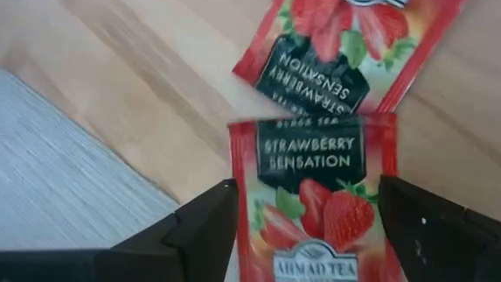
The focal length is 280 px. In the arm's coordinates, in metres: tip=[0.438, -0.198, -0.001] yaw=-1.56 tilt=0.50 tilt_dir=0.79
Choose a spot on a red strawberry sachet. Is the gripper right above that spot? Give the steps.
Red strawberry sachet: at (352, 27)
Going straight down, the gripper lands at: (306, 183)
Error right in the picture ≈ 0.019 m
Error up in the picture ≈ 0.057 m
Picture right, in the arm's axes = (cos(yaw), sin(yaw)) = (cos(-1.56), sin(-1.56)) = (0.011, -1.000)
Picture up, in the arm's axes = (-sin(yaw), cos(yaw)) = (1.000, 0.011)
Move = error right × picture right + error up × picture up = 0.019 × (0.011, -1.000) + 0.057 × (1.000, 0.011) = (0.057, -0.018) m
Goal = tip + move = (0.438, -0.198) + (0.057, -0.018) = (0.495, -0.216) m
Length of the move = √(0.057² + (-0.018)²) = 0.060 m
Lined up (within 0.02 m)? 0.060 ≥ 0.02, so no
